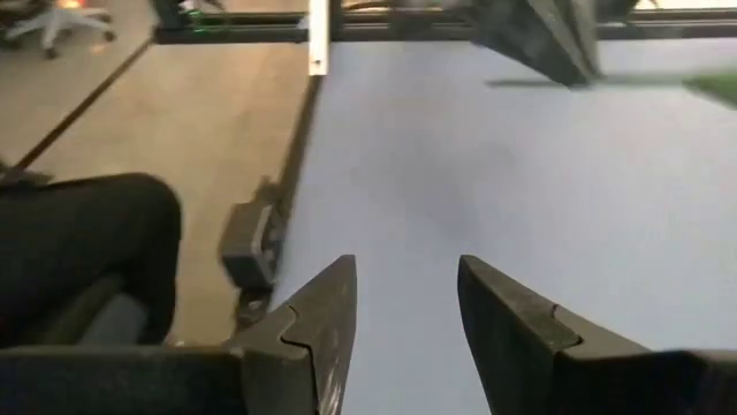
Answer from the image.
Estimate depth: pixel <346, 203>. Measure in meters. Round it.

~0.33 m

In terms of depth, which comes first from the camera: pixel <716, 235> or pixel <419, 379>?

pixel <419, 379>

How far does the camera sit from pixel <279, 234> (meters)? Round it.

~0.29 m

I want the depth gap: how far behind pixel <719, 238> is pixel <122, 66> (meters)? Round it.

~2.06 m

